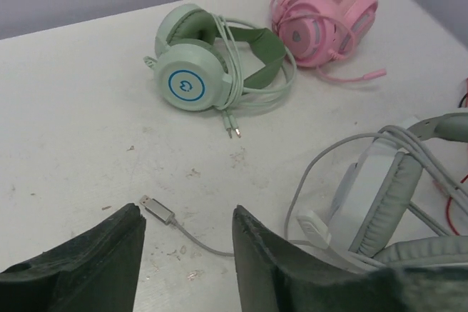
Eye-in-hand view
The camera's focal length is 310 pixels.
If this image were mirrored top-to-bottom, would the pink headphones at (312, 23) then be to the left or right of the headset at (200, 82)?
right
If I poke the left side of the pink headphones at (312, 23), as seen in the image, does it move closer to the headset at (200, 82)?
no
